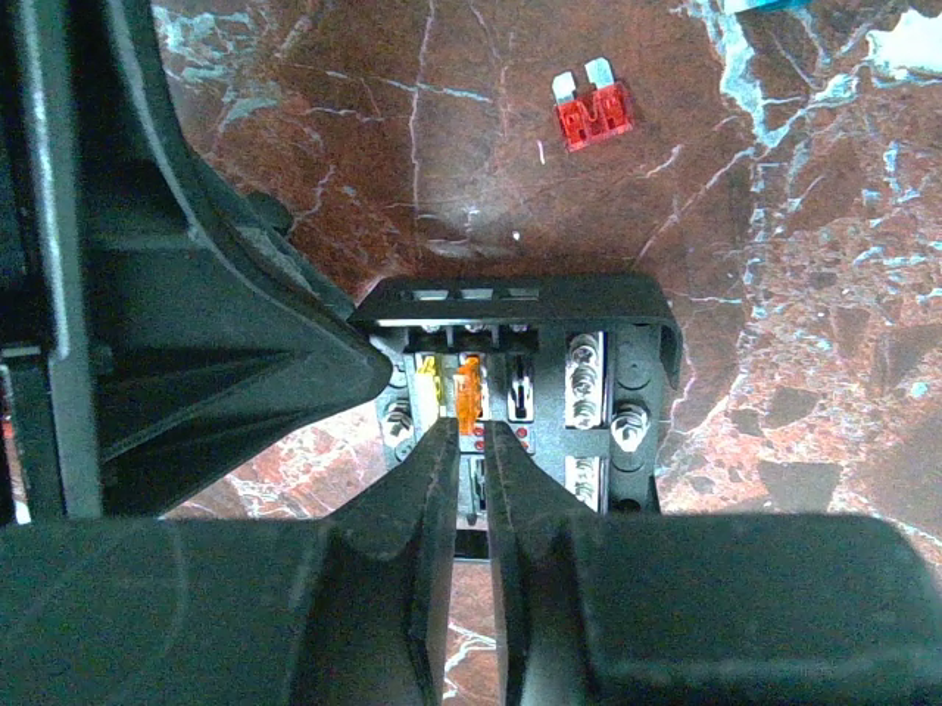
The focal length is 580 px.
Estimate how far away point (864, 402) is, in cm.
17.3
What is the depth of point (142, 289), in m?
0.096
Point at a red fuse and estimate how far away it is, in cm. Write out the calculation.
Location: (596, 116)
Opposite edges: (557, 115), (626, 90)
Apparent size = sqrt((626 - 557)^2 + (115 - 90)^2) = 73 px
Physical size ≈ 1.8 cm
Distance from the camera = focal length * physical size / apparent size = 580 * 1.8 / 73 = 14.3 cm
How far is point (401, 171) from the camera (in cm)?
16.1
